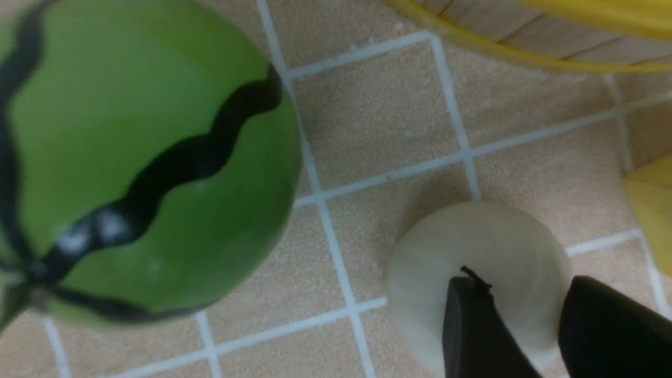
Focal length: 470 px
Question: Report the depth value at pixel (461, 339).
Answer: Roughly 9.0 centimetres

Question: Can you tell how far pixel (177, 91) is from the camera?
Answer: Roughly 8.1 centimetres

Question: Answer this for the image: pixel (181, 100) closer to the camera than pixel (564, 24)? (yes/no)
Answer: Yes

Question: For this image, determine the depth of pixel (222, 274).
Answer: Roughly 9.4 centimetres

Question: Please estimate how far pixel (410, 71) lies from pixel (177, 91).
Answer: Roughly 8.5 centimetres

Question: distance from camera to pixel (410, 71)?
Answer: Roughly 14.7 centimetres

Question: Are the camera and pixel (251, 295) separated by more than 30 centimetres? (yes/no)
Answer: No

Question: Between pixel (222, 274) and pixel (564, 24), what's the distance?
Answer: Roughly 9.2 centimetres

